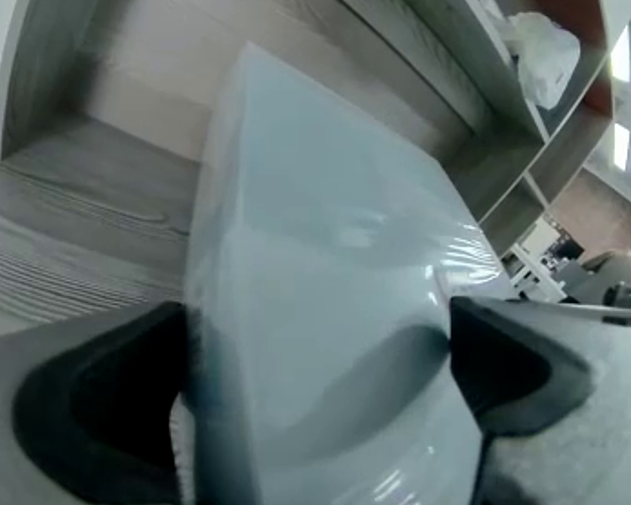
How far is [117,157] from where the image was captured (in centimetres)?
25.3

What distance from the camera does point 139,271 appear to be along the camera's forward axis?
0.21 metres

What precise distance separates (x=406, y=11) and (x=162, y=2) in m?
0.29

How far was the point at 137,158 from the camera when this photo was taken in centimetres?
27.3

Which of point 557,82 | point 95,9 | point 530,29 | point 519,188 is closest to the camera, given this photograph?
point 95,9

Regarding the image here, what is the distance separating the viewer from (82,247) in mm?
184

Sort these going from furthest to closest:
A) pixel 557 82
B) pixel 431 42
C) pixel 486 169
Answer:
pixel 486 169
pixel 431 42
pixel 557 82

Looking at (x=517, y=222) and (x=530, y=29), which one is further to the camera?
(x=517, y=222)

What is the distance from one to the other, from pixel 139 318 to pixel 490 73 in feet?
1.36

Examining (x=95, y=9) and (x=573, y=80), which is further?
(x=573, y=80)

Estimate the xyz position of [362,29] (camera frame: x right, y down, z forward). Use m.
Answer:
(0.058, -0.269, 0.259)

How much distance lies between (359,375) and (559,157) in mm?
745

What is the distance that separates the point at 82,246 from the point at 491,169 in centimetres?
57.1

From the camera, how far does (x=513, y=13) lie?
0.28 metres

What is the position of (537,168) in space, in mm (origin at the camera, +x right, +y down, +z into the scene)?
(551, -177, 542)

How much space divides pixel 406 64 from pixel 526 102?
0.573ft

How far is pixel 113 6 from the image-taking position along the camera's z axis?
0.17 metres

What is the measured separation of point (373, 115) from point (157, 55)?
300 mm

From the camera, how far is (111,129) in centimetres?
26.5

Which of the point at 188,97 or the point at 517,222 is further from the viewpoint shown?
the point at 517,222

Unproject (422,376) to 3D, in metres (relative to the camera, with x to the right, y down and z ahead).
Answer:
(0.039, 0.049, 0.101)

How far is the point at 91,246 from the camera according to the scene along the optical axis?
0.622ft

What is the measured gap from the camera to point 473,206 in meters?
0.45
